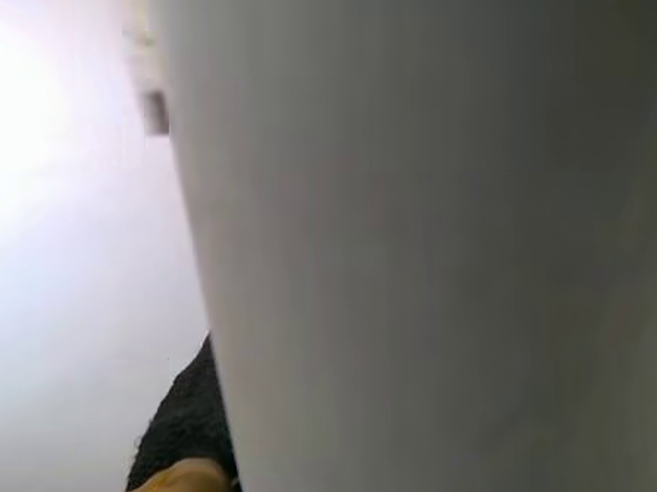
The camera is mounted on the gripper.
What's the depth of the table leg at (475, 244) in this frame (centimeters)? 4 cm
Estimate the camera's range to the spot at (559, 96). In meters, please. 0.04 m
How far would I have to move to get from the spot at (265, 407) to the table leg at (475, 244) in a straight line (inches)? 1 in
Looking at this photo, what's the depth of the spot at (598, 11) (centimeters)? 4 cm
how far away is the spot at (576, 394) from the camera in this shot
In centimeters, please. 5 cm
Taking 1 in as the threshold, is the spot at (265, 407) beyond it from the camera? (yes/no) yes
